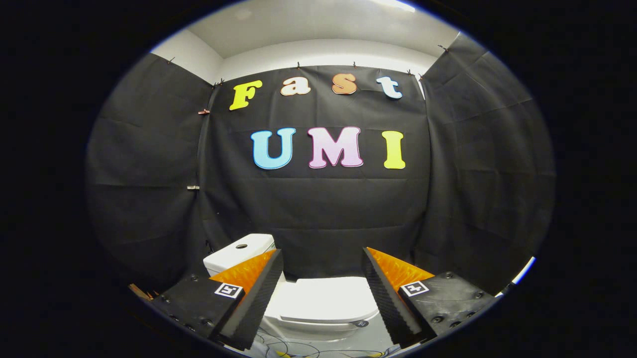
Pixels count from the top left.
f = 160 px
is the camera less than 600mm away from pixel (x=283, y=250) no
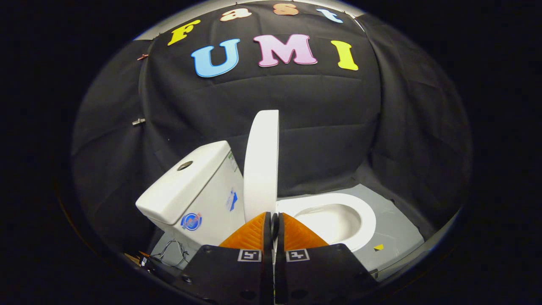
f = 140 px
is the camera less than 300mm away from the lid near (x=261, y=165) yes
